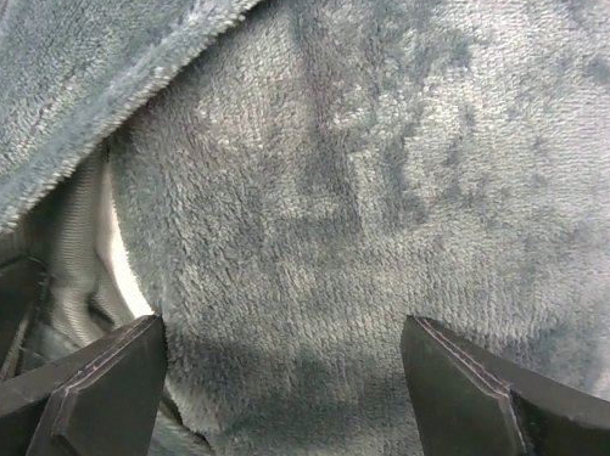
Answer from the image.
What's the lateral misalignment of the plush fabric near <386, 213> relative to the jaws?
right: 1.3 inches

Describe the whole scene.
Grey, fuzzy fabric fills most of the view, with lighter and darker patches across its pile and another fold of it at the upper left. Two dark gripper fingers reach in from the bottom corners. Along the left side there is a pale strip, some more creased cloth and a dark object at the edge.

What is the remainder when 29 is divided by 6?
Five

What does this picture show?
It shows a close-up of soft grey plush fabric, with dark gripper fingers at the bottom edge.

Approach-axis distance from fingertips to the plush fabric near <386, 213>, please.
0.7 inches

